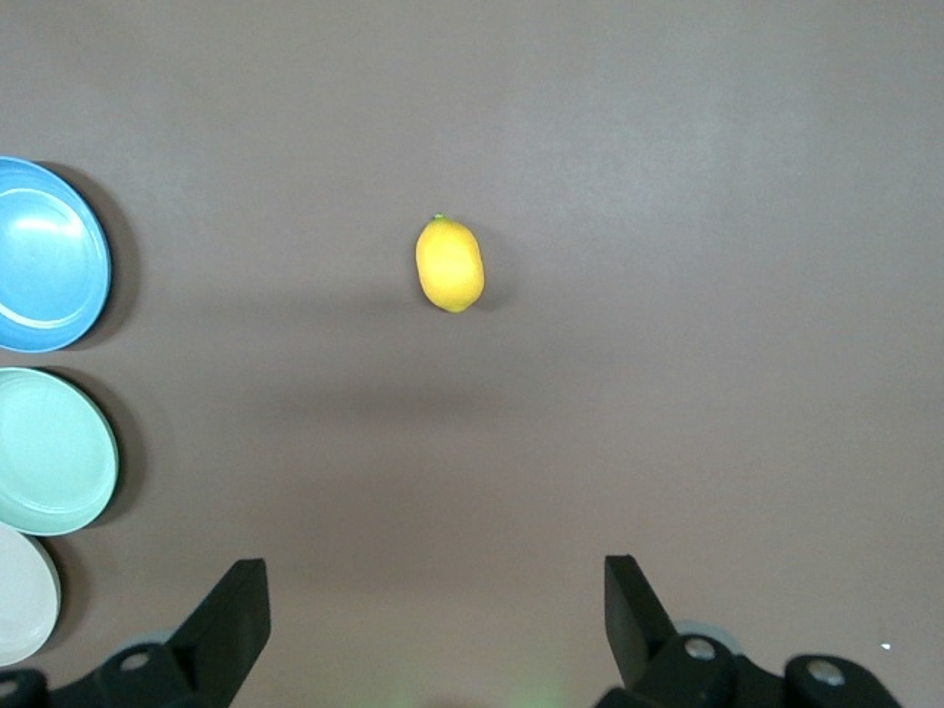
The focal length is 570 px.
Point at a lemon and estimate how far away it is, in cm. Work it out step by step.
Position in the image: (450, 266)
Opposite edges: (439, 214), (459, 312)
Apparent size = √((459 − 439)² + (312 − 214)²) = 100 px
Actual size ≈ 9.3 cm
Distance from the camera = focal length × actual size ÷ apparent size = 570 × 9.3 ÷ 100 = 53.0 cm
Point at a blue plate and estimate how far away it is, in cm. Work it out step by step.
Position in the image: (53, 247)
Opposite edges: (55, 174), (55, 348)
Apparent size = 348 − 174 = 174 px
Actual size ≈ 17.8 cm
Distance from the camera = focal length × actual size ÷ apparent size = 570 × 17.8 ÷ 174 = 58.3 cm
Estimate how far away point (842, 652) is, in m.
0.61
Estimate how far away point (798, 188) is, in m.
0.52
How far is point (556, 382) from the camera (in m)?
0.58
